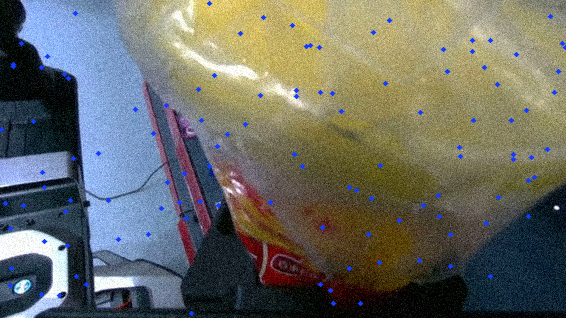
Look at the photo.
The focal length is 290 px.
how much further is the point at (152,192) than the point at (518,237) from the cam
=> Roughly 868 millimeters
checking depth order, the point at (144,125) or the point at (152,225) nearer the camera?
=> The point at (152,225)
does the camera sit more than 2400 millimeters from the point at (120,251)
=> No
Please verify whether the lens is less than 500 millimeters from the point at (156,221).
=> No
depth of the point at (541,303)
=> Roughly 259 millimeters
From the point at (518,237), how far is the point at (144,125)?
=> Roughly 1384 millimeters
